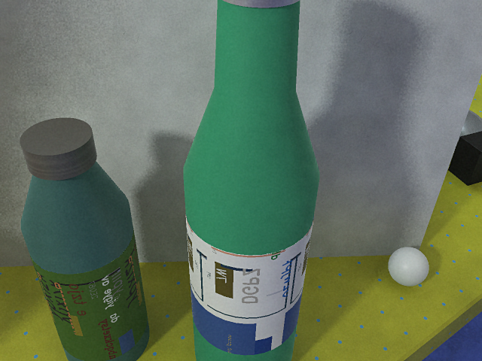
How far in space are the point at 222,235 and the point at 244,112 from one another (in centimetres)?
5.4

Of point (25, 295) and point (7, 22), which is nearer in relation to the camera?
point (7, 22)

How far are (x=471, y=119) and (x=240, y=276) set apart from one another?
0.378 metres

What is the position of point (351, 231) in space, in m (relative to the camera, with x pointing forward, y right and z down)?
(0.346, 0.078, 0.036)

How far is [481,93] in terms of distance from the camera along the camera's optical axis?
0.570m

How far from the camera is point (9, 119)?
0.275 meters

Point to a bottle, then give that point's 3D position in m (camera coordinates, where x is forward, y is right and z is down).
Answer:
[83, 244], at (0.220, -0.071, 0.029)

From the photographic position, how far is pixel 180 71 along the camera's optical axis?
263mm

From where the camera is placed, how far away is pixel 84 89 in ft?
0.871

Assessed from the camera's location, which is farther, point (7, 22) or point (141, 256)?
point (141, 256)

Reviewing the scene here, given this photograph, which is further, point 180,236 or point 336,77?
point 180,236

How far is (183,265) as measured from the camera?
1.155 feet

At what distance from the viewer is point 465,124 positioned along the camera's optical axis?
495 mm

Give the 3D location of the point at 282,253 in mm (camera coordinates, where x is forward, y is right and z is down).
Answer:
(209, 18, 31)

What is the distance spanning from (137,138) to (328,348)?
17.4cm

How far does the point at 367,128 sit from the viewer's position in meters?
0.293

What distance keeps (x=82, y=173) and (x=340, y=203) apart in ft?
0.593

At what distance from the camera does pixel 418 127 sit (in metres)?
0.294
